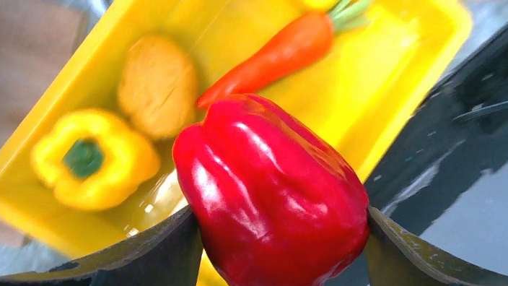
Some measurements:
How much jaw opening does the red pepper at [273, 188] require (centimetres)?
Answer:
Close to 8.1 cm.
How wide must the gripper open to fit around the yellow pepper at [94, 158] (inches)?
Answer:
I'd estimate 2.8 in.
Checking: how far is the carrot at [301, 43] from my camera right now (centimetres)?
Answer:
About 28.4 cm from the camera.
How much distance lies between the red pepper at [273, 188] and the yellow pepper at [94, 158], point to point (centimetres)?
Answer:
Close to 18.0 cm.
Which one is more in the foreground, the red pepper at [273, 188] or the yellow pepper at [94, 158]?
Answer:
The red pepper, by the look of it.
